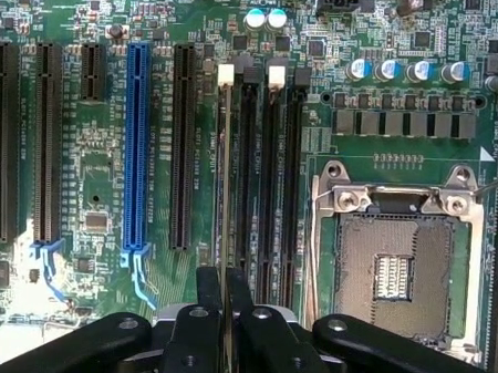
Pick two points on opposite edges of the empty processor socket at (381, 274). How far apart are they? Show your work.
Physical span ≈ 4.9 cm
Edges: (338, 272), (450, 278)
Span in the image = sqrt((450 - 338)^2 + (278 - 272)^2) = 112 px
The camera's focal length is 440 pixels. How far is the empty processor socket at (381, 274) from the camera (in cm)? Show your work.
Distance = focal length * physical span / span in the image = 440 * 4.9 / 112 = 19.2 cm
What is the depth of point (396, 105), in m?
0.191
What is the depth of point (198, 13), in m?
0.195
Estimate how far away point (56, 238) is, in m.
0.201
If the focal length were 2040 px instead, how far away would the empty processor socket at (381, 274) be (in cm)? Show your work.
Distance = focal length * physical span / span in the image = 2040 * 4.9 / 112 = 89.2 cm
